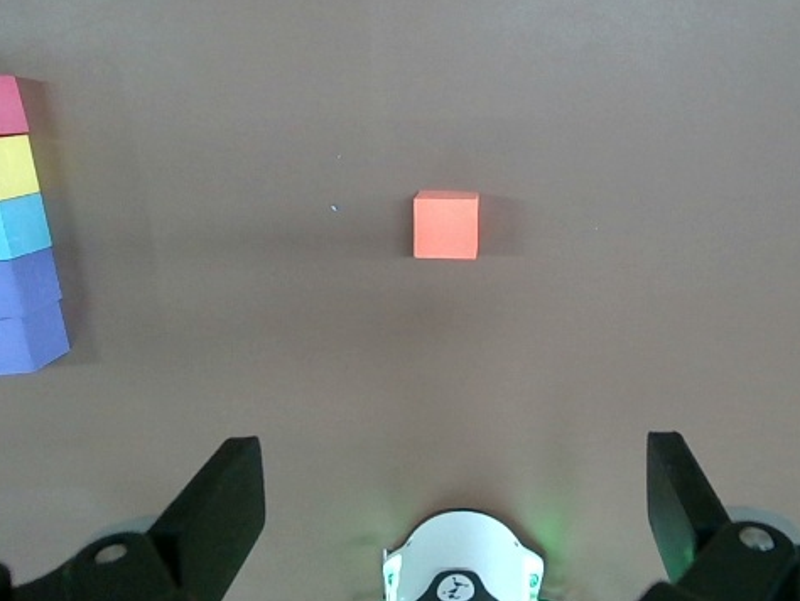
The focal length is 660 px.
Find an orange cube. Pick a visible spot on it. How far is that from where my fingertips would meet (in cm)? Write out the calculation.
Where the fingertips would meet: at (455, 446), depth ≈ 16.4 cm
Orange cube: at (448, 215), depth ≈ 64.2 cm
Ahead = object depth − fingertip depth = 64.2 − 16.4 = 47.8 cm
Right of the fingertips ≈ -3.9 cm
Down from the fingertips ≈ -5.3 cm
Total distance = √(ahead² + right² + down²) = √(47.8² + (-3.9)² + (-5.3)²) = 48.3 cm
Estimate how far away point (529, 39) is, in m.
0.669
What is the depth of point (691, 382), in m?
0.735
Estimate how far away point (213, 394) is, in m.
0.741
